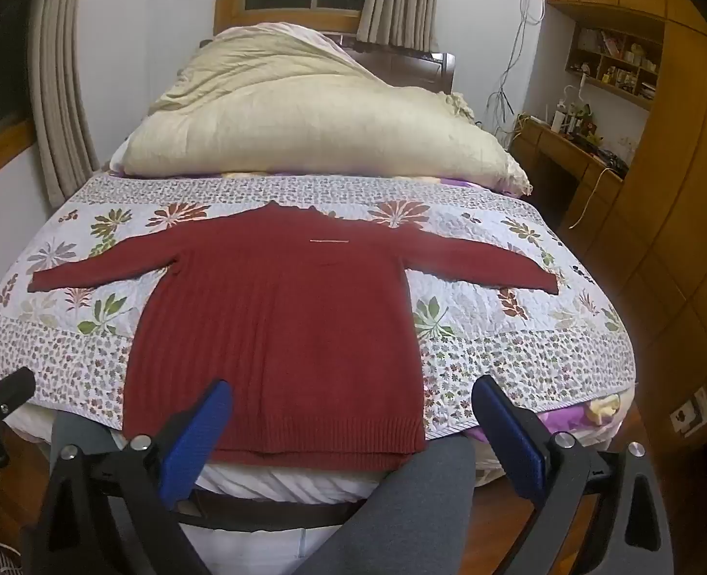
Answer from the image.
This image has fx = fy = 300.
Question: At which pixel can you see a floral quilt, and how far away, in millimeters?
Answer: (507, 352), 474 millimeters

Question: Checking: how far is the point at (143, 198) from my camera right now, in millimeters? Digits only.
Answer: 716

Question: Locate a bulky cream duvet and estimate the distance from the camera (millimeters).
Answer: (313, 123), 821 millimeters

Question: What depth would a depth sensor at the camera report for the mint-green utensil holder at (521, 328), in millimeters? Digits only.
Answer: Not found

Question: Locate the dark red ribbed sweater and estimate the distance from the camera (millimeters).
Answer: (279, 331), 454 millimeters

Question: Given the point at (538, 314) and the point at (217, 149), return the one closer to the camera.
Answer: point at (538, 314)

